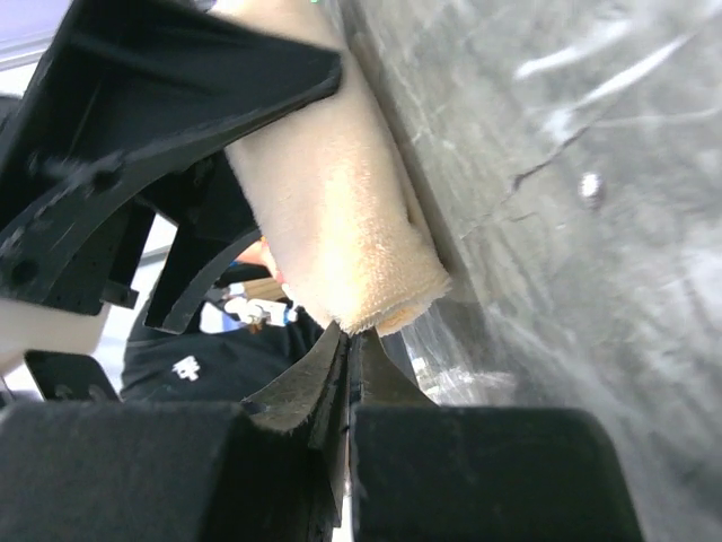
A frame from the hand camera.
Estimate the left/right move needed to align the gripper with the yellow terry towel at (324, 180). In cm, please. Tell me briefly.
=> Probably 1.0 centimetres left.
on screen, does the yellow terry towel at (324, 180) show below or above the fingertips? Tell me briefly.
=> In the photo, the yellow terry towel at (324, 180) is above the fingertips.
